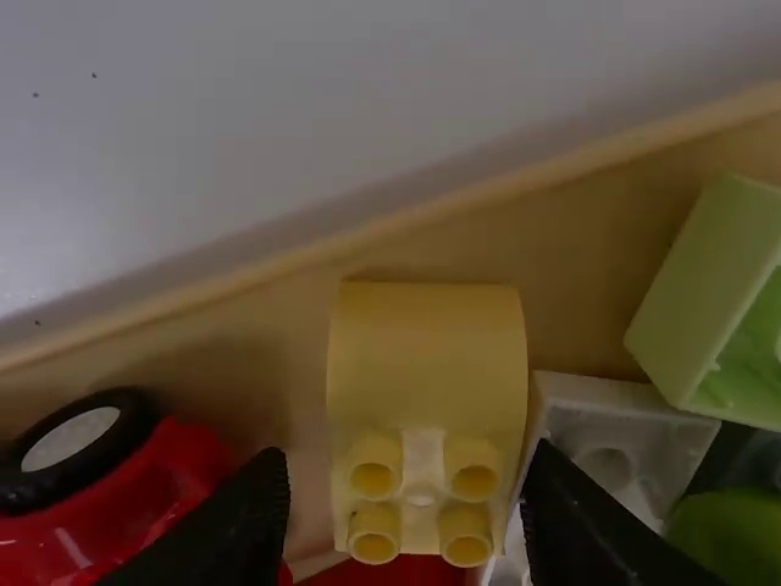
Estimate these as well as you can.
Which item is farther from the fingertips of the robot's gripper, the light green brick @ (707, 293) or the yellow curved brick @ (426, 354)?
the light green brick

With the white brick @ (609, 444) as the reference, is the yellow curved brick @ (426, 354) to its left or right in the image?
left

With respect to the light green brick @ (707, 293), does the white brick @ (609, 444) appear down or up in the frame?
down

